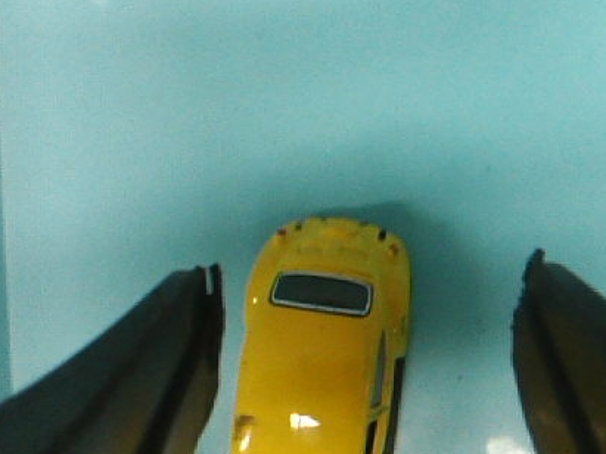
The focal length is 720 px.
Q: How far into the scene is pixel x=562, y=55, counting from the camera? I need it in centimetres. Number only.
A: 21.1
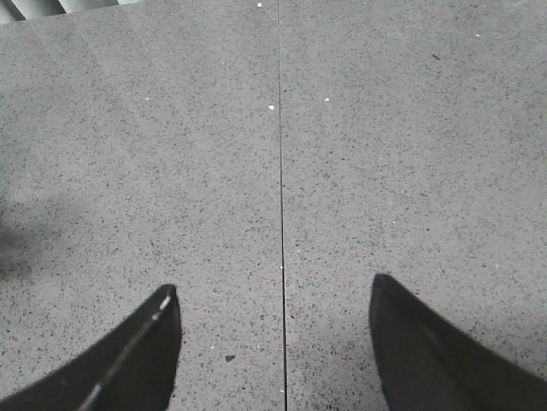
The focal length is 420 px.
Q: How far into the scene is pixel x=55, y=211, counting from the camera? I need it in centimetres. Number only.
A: 42.3
